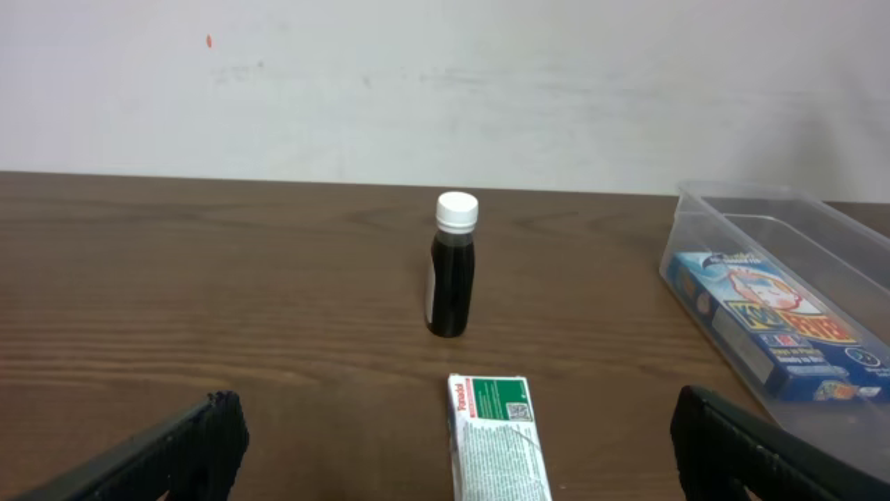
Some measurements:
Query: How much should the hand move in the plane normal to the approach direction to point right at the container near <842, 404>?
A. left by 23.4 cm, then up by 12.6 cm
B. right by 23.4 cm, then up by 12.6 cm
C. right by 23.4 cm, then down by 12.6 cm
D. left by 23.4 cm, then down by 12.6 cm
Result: C. right by 23.4 cm, then down by 12.6 cm
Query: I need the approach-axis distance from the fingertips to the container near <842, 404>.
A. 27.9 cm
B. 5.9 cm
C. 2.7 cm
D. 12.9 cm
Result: D. 12.9 cm
